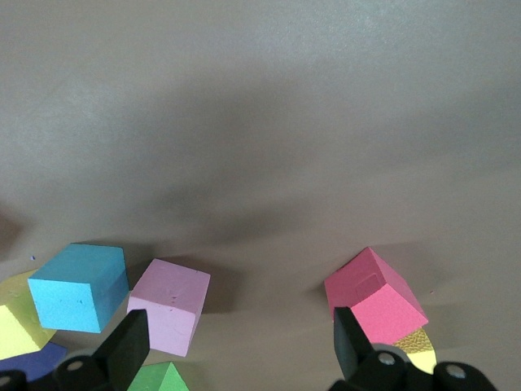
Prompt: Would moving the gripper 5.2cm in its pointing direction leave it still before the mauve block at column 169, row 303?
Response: Yes

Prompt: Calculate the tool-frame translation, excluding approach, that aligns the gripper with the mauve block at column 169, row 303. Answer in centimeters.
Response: 7.3 to the left / 5.1 down

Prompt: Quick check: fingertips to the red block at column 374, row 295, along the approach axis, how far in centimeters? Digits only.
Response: 9.6

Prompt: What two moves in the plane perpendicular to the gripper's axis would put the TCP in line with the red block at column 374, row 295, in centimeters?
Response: 10.6 to the right / 3.4 down

